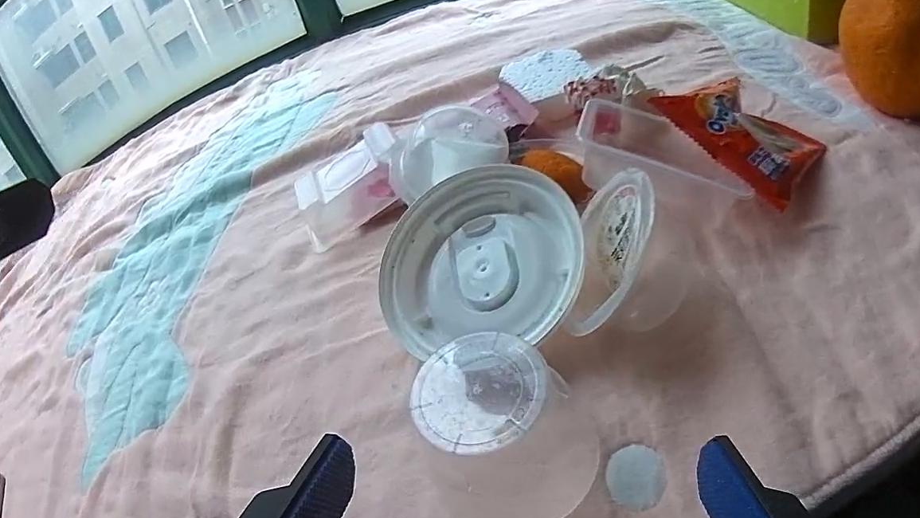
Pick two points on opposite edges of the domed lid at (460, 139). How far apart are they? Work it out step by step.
Real size ≈ 6.4 cm
Endpoints: (391, 171), (499, 122)
Apparent size = sqrt((499 - 391)^2 + (171 - 122)^2) = 119 px
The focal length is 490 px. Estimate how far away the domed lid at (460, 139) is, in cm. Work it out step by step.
Distance from the camera = focal length * real size / apparent size = 490 * 6.4 / 119 = 26.4 cm
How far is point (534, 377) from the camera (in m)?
0.14
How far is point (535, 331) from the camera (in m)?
0.19
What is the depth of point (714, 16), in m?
0.44
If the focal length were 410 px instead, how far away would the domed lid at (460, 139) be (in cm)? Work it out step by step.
Distance from the camera = focal length * real size / apparent size = 410 * 6.4 / 119 = 22.1 cm
